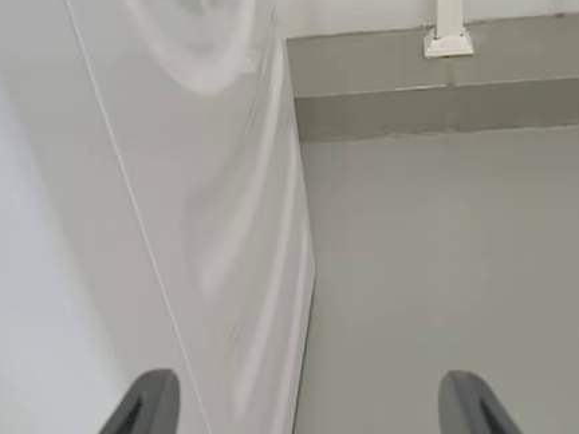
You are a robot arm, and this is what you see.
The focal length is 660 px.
How distant is the point at (224, 2) from the point at (65, 66) in meters? Just the number.
=> 0.191
How distant is the point at (315, 260) from the point at (472, 89) in meters? Just the number.
=> 0.330
How distant is the point at (279, 401) from the point at (350, 205) in meters? Just the number.
=> 0.357
